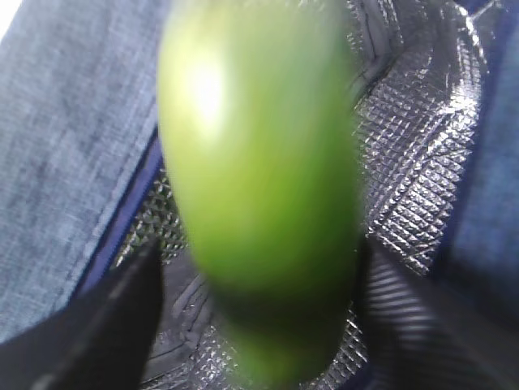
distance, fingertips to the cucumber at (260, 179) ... 4.5 cm.
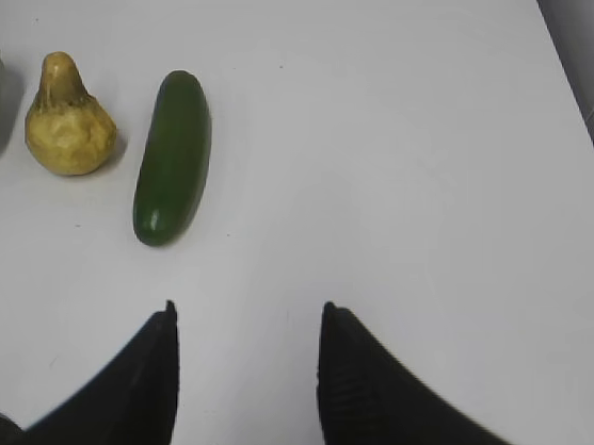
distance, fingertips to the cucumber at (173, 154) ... 29.6 cm.
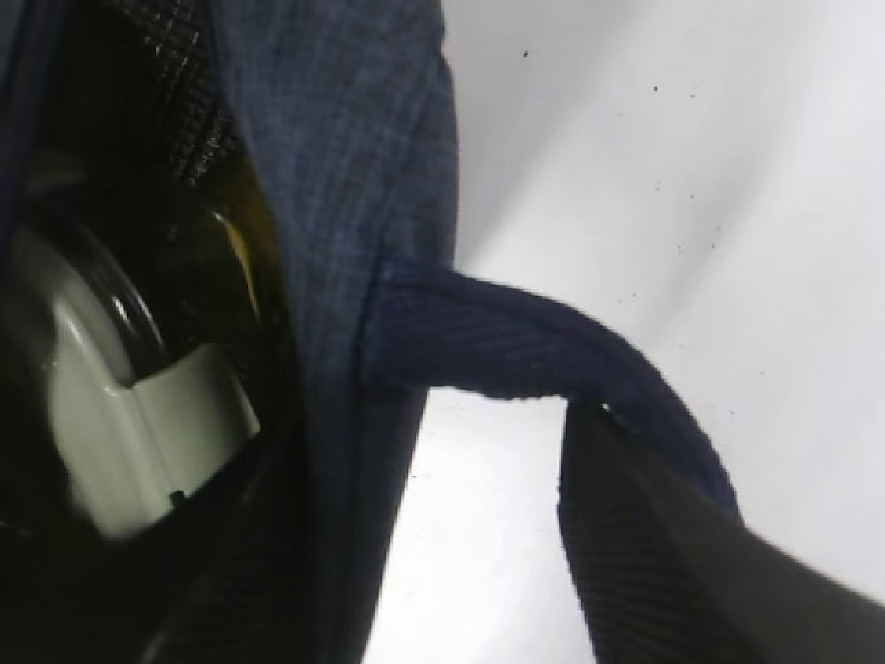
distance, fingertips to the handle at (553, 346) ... 3.4 cm.
